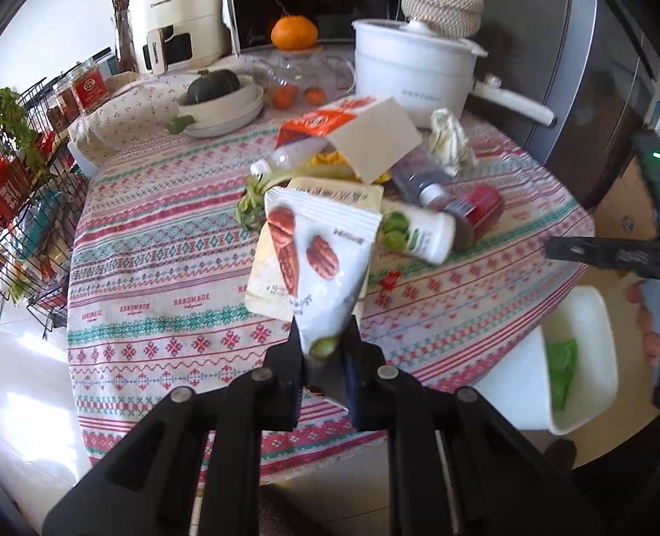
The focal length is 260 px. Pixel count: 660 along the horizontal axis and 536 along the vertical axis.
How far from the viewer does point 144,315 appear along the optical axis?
21.4 cm

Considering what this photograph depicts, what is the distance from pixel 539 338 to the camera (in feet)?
0.837

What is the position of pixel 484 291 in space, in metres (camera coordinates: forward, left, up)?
(0.241, -0.162, -0.026)

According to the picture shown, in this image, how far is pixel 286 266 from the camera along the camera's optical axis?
86mm

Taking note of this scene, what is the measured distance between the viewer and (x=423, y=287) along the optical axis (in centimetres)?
24.4

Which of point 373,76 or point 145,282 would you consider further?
point 373,76

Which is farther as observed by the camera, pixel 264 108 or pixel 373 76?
pixel 264 108

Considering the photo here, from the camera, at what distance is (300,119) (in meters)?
0.261

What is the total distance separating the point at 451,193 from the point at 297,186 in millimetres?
211

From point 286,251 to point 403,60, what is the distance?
38.4 centimetres

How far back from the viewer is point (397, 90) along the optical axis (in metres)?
0.336

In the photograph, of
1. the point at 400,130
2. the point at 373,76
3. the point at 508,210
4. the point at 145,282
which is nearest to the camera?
the point at 145,282

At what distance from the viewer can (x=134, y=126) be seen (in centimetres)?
41.4

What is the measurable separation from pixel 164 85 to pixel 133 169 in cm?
23.3

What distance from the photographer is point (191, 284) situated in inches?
9.42

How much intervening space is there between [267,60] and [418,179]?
0.390 meters

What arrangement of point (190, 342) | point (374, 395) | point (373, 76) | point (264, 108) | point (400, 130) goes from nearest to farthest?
point (374, 395) < point (190, 342) < point (400, 130) < point (373, 76) < point (264, 108)

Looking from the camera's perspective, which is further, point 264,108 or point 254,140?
point 264,108

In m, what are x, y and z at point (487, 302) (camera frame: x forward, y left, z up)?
(0.235, -0.162, -0.037)

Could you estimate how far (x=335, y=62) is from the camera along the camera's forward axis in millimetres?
373

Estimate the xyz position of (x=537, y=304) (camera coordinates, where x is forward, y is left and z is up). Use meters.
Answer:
(0.228, -0.238, -0.044)

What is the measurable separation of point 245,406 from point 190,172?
1.245 ft

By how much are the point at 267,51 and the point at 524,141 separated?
62.6cm
